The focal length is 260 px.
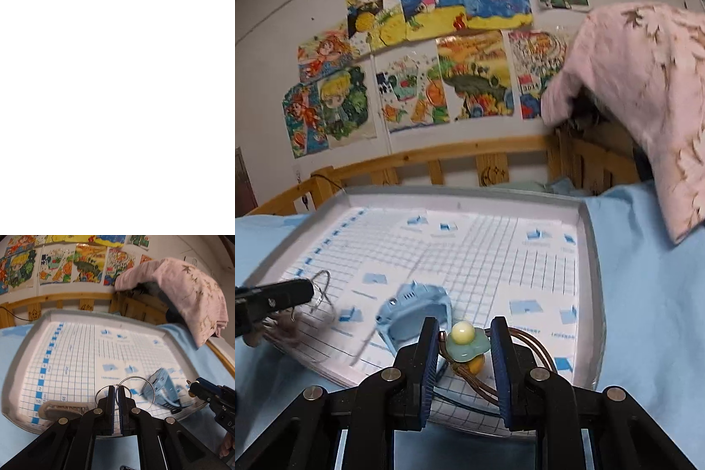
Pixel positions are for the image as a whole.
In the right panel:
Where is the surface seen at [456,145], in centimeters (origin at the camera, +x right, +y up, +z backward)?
(-4.7, 34.7, -96.1)

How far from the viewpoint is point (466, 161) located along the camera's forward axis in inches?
39.28

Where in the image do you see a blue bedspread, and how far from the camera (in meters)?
(669, 311), 0.144 meters

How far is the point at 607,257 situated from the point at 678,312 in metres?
0.089

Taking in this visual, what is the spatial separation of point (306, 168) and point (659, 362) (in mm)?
1430

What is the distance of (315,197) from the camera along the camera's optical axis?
1022mm

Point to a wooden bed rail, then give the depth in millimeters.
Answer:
(459, 149), 964 millimeters

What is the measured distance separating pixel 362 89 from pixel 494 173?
674 millimetres

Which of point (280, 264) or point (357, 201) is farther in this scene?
point (357, 201)

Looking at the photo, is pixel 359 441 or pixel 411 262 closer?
pixel 359 441

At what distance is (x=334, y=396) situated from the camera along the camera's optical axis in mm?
62

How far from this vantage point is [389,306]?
16.6 cm

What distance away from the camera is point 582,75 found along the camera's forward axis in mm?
363

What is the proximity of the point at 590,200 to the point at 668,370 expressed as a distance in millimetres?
241

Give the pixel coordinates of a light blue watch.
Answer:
(417, 311)

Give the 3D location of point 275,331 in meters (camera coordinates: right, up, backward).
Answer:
(-0.173, -0.081, -0.170)

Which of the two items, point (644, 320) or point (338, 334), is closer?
point (644, 320)

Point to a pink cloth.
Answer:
(689, 102)

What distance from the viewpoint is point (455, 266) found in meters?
0.251

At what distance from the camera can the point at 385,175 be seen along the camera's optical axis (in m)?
1.038

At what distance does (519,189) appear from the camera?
93.4cm
